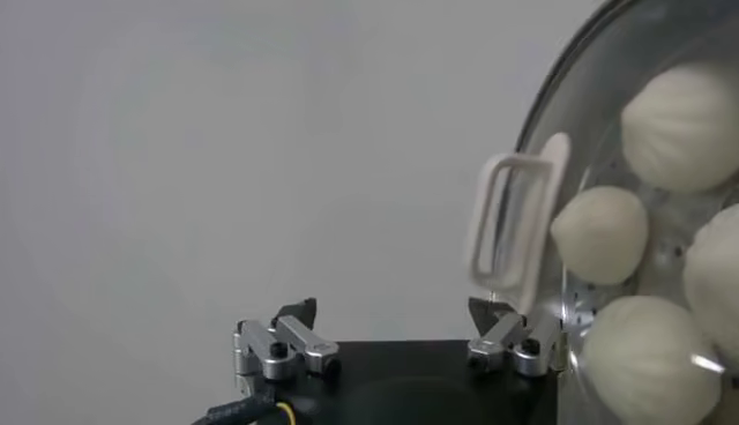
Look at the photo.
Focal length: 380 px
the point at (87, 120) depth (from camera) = 0.567 meters
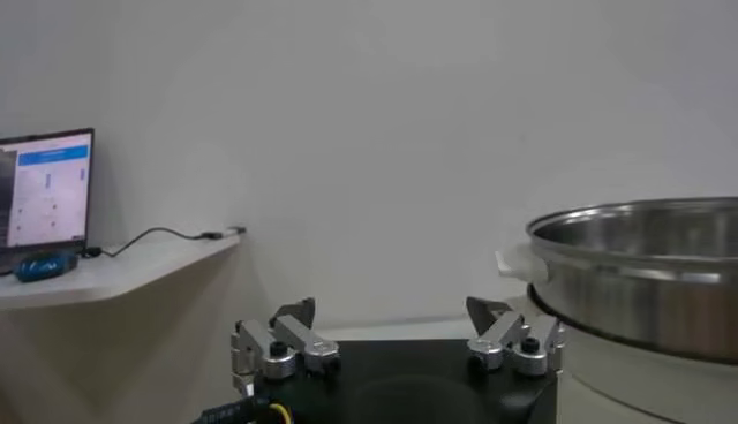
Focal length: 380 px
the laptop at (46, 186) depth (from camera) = 0.754 meters
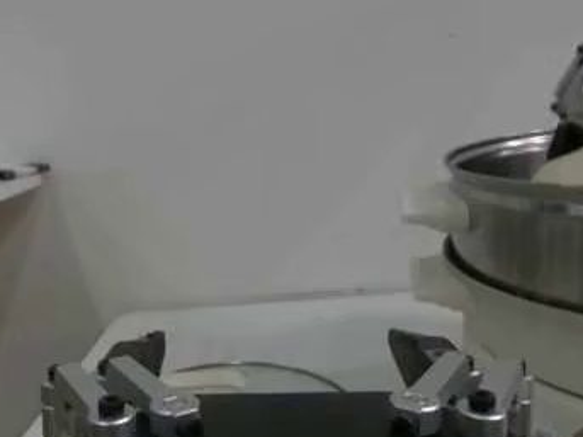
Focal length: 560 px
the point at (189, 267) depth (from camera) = 0.769 meters
